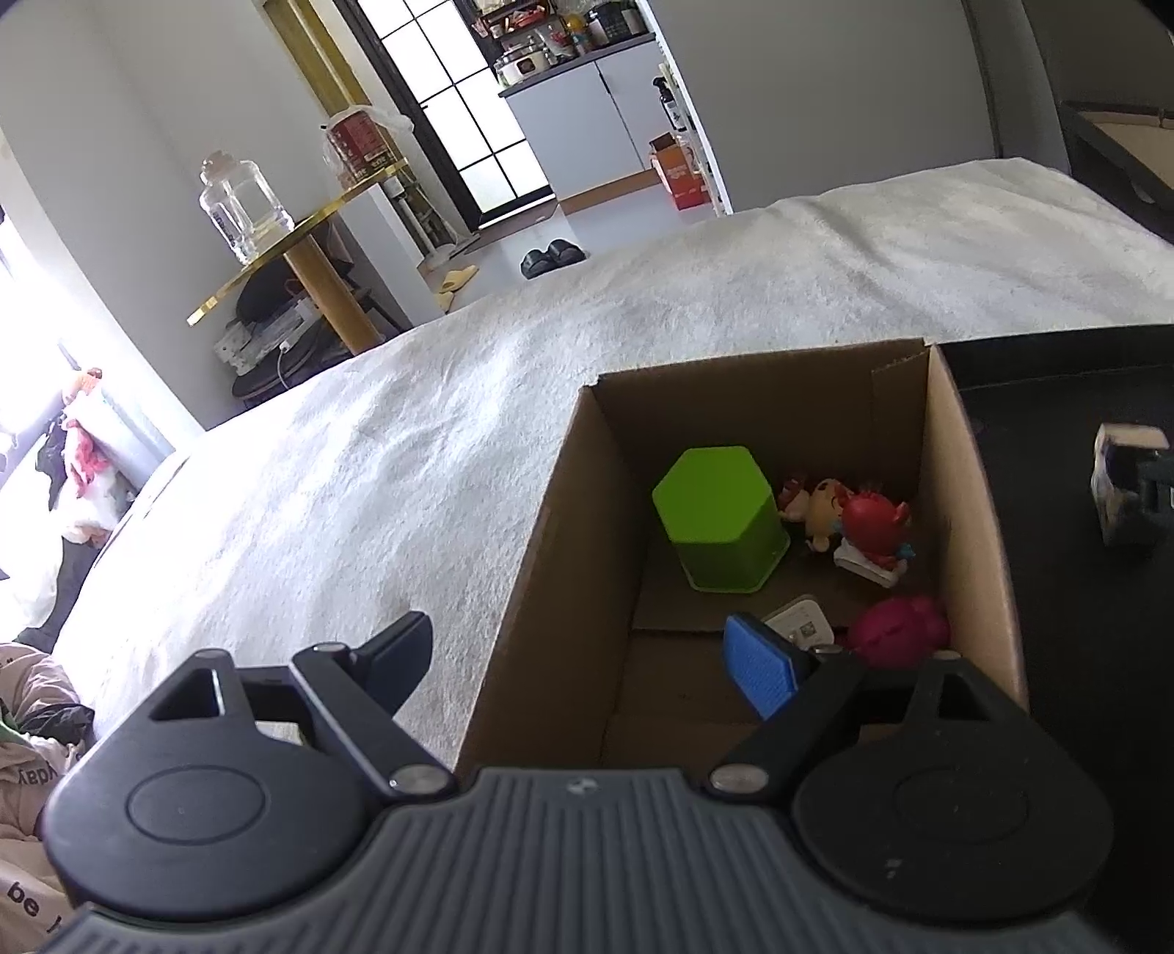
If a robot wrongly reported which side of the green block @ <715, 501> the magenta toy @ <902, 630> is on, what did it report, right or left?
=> left
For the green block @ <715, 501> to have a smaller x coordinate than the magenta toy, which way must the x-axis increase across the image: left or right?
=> right
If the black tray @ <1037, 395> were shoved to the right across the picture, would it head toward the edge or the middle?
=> the edge
